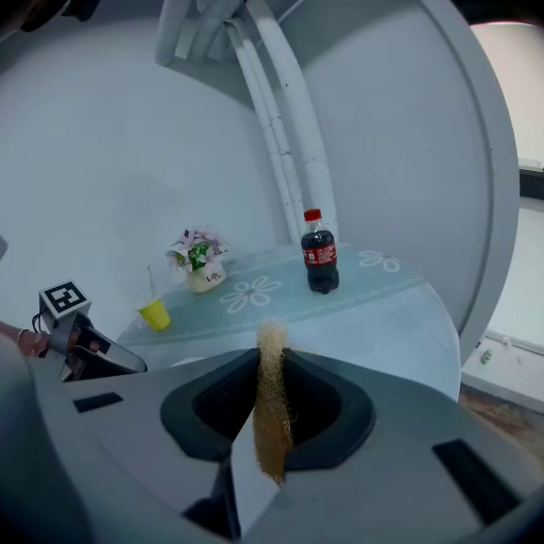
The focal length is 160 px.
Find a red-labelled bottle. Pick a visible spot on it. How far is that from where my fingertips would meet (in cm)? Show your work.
Where the fingertips would meet: at (260, 348), depth ≈ 10.7 cm
Red-labelled bottle: at (319, 252), depth ≈ 26.9 cm
Forward = object depth − fingertip depth = 26.9 − 10.7 = 16.2 cm
Right of the fingertips ≈ 9.1 cm
Down from the fingertips ≈ -8.8 cm
Straight-line distance = √(forward² + right² + down²) = √(16.2² + 9.1² + (-8.8)²) = 20.6 cm
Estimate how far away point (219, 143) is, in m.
0.724
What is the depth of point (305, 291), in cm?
33.9
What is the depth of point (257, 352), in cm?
10.1
